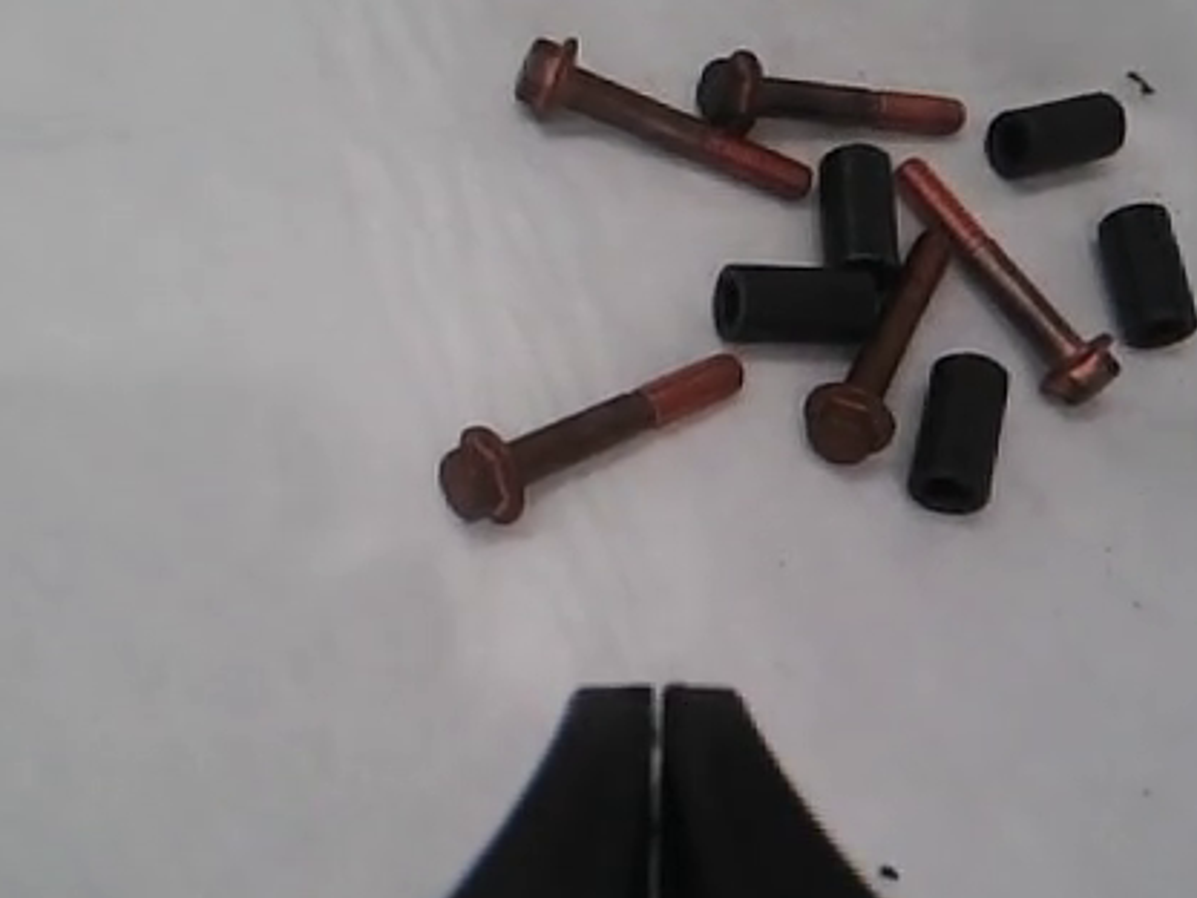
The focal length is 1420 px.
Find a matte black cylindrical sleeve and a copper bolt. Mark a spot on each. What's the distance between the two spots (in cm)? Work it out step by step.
Matte black cylindrical sleeve: pixel (1074, 130), depth ≈ 36.3 cm
Copper bolt: pixel (1086, 366), depth ≈ 33.8 cm
Offset across the image ≈ 6.1 cm
Depth offset = 36.3 - 33.8 = 2.5 cm
Total distance = √(offset across the image² + depth offset²) = √(6.1² + 2.5²) = 6.6 cm
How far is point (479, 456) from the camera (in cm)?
27.8
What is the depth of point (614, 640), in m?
0.295
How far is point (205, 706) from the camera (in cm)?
26.3
